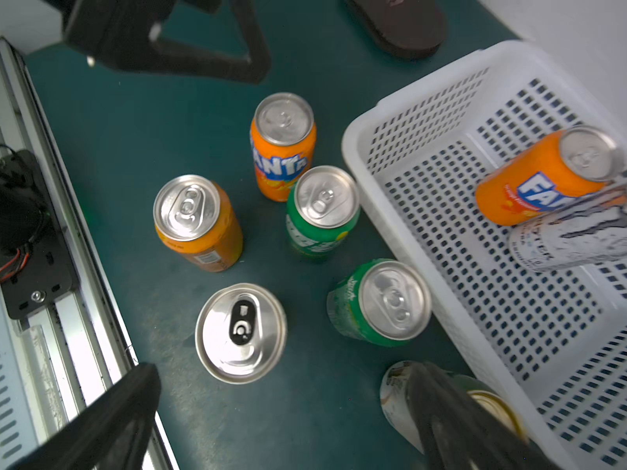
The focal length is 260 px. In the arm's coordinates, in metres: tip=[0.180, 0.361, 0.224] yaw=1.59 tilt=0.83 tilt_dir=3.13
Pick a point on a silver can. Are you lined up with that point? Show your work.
Silver can: at (241, 331)
Spot straight below the gripper: (276, 364)
Gap right in the image ≈ -0.021 m
Gap up in the image ≈ 0.016 m
Image right, in the arm's axes = (cos(yaw), sin(yaw)) = (cos(1.59), sin(1.59)) = (-0.019, 1.000)
Image up, in the arm's axes = (-sin(yaw), cos(yaw)) = (-1.000, -0.019)
Move = gap right × image right + gap up × image up = -0.021 × (-0.019, 1.000) + 0.016 × (-1.000, -0.019) = (-0.016, -0.021) m
Goal = tip + move = (0.180, 0.361) + (-0.016, -0.021) = (0.164, 0.340) m
Length of the move = √((-0.016)² + (-0.021)²) = 0.026 m
Lined up (within 0.02 m)? 0.026 ≥ 0.02, so no
